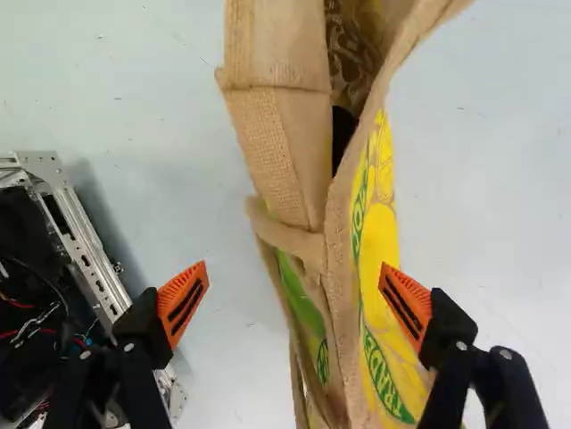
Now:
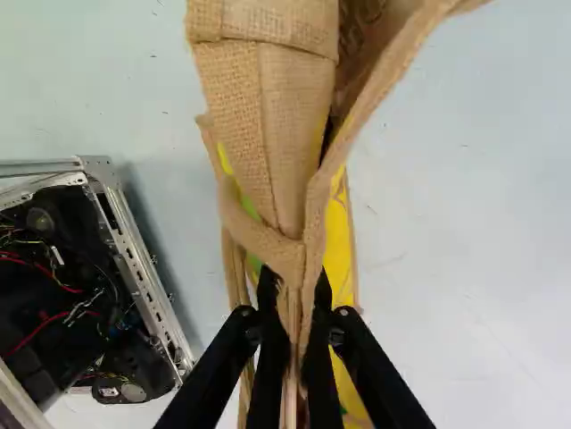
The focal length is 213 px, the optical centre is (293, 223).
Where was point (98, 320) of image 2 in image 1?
[55, 338]
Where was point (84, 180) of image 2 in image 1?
[26, 180]
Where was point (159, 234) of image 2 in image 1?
[124, 238]
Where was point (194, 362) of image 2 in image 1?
[173, 380]
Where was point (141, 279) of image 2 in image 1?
[102, 289]
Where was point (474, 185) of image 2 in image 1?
[475, 154]
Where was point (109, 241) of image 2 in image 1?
[59, 248]
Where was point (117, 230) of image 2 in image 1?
[68, 235]
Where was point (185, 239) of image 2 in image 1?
[153, 242]
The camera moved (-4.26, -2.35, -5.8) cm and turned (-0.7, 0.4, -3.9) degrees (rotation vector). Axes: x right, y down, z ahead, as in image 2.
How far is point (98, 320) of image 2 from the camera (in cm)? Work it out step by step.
In image 1: (55, 338)
Lens distortion: too large to triangulate
Depth ≈ 39.7 cm
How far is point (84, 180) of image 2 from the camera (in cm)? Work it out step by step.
In image 1: (26, 180)
Lens distortion: too large to triangulate
Depth ≈ 36.8 cm
